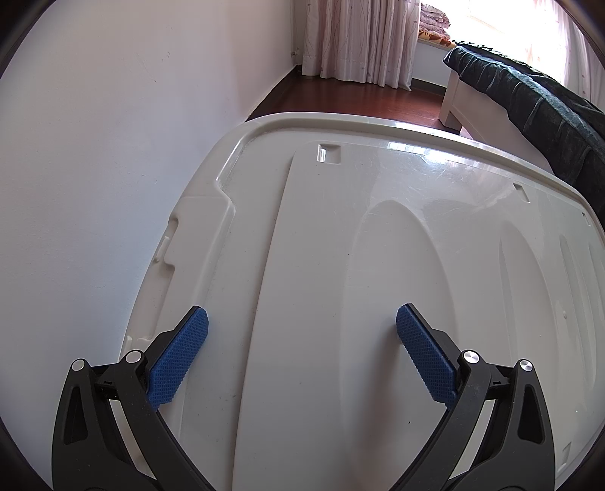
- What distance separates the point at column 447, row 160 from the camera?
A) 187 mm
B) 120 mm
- A) 187 mm
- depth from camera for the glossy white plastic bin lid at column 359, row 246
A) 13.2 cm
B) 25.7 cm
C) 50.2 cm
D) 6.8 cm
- A) 13.2 cm
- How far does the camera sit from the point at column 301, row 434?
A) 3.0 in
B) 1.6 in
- A) 3.0 in
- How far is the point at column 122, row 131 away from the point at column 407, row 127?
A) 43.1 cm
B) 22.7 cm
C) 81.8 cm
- A) 43.1 cm
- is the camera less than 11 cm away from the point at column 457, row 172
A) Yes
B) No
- B) No
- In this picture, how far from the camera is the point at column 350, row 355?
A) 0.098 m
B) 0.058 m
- A) 0.098 m
